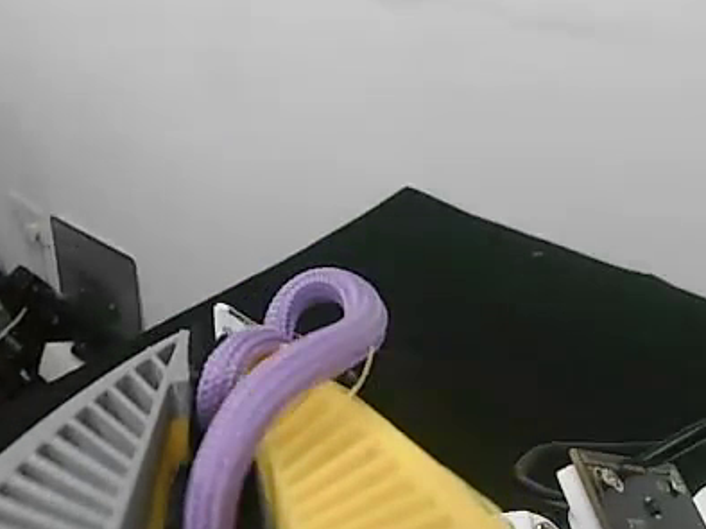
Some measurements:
1. depth from camera for pixel (176, 146)
129.5 cm.
2. Need depth of pixel (325, 187) from the camera.
109.8 cm.
3. Pixel (656, 40): less than 40 cm from camera?
No.
4. So how far is pixel (656, 40) from pixel (237, 158)?
65.0 cm.
